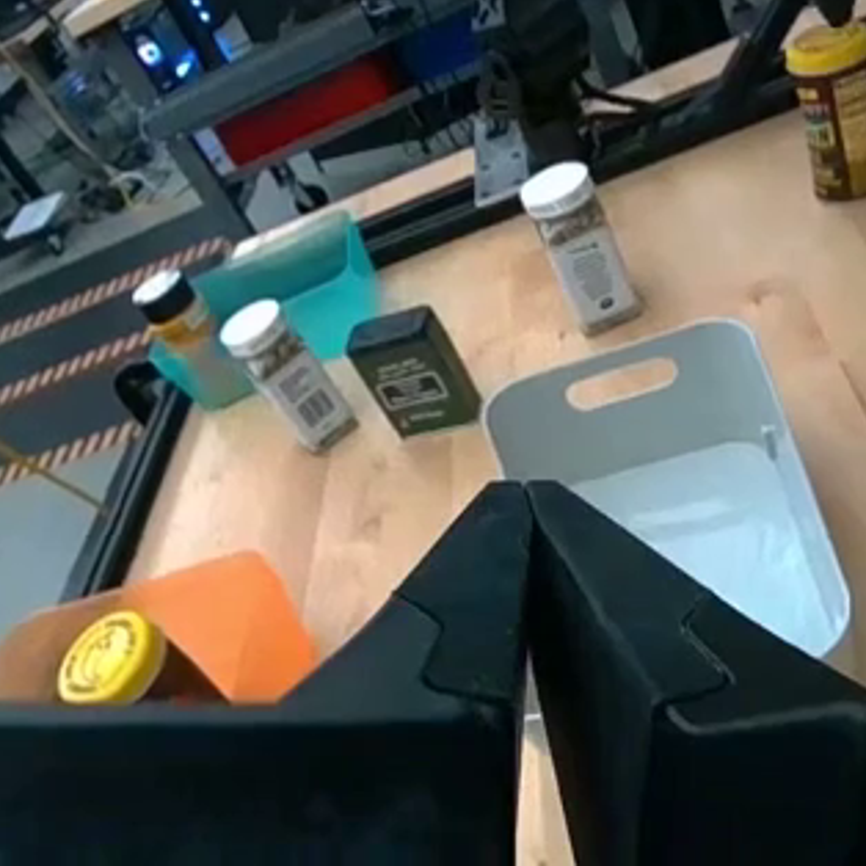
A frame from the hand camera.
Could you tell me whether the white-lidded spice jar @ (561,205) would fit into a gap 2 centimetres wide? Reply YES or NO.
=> NO
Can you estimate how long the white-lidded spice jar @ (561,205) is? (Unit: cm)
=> 11.2 centimetres
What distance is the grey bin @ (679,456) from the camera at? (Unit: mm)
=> 486 millimetres
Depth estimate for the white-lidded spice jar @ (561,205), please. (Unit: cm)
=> 54.5 centimetres
